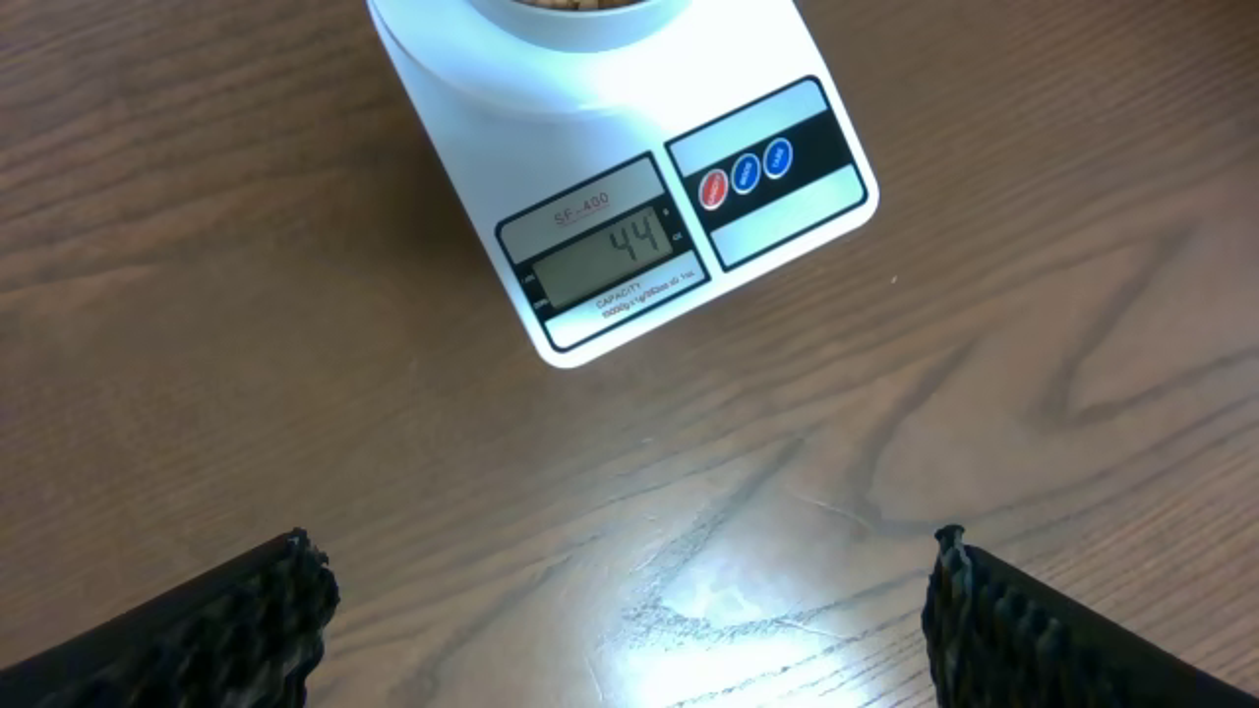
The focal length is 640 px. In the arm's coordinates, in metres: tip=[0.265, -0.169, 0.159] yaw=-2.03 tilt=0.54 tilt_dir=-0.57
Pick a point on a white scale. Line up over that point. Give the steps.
White scale: at (640, 126)
Going straight down, the gripper lands at: (605, 469)
Error right in the image: about 0.011 m
Error up in the image: about 0.133 m
Image right, in the arm's axes = (cos(yaw), sin(yaw)) = (cos(-2.03), sin(-2.03)) = (-0.443, -0.896)
Image up, in the arm's axes = (-sin(yaw), cos(yaw)) = (0.896, -0.443)
Move = error right * image right + error up * image up = 0.011 * (-0.443, -0.896) + 0.133 * (0.896, -0.443) = (0.114, -0.069) m
Goal = tip + move = (0.265, -0.169) + (0.114, -0.069) = (0.379, -0.238) m
Length of the move = sqrt(0.114^2 + (-0.069)^2) = 0.133 m
Lined up to begin with (within 0.02 m)? 0.133 >= 0.02, so no
